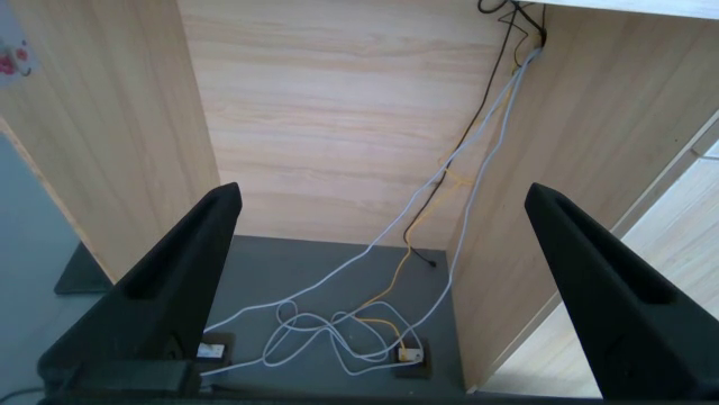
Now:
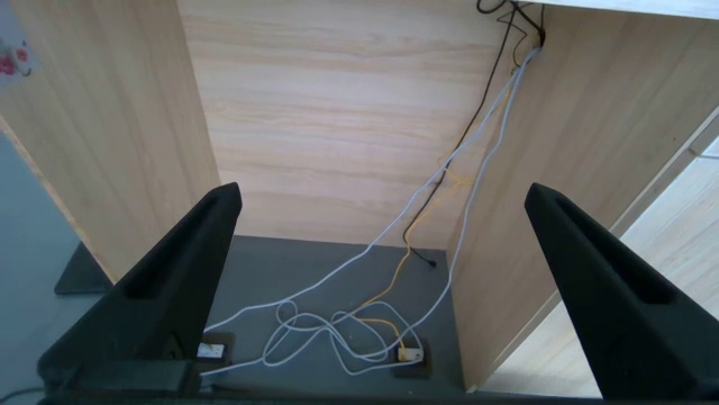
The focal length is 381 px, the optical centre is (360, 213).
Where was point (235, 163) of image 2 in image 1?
[235, 163]
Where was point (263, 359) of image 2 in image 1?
[263, 359]
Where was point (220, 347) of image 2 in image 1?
[220, 347]
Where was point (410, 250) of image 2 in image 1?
[411, 250]
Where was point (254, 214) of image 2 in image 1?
[254, 214]
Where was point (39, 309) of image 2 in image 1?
[39, 309]
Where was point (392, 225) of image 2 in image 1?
[393, 225]
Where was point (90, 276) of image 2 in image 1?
[90, 276]
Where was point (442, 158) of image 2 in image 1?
[442, 158]
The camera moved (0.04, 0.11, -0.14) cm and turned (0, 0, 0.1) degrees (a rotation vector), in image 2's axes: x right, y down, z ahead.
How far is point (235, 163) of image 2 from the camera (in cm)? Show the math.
Match in image 1: (235, 163)
Lens distortion: small
Corrected for the turn = (235, 163) rotated by (0, 0, -0.1) degrees = (235, 163)
Shift in x = 235 - 235 = 0 px, too small to triangulate
Depth by eye: about 103.6 cm
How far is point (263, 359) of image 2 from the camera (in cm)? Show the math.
Match in image 1: (263, 359)
Lens distortion: small
Corrected for the turn = (263, 359) rotated by (0, 0, -0.1) degrees = (263, 359)
Shift in x = 263 - 263 = 0 px, too small to triangulate
Depth by eye: about 100.9 cm
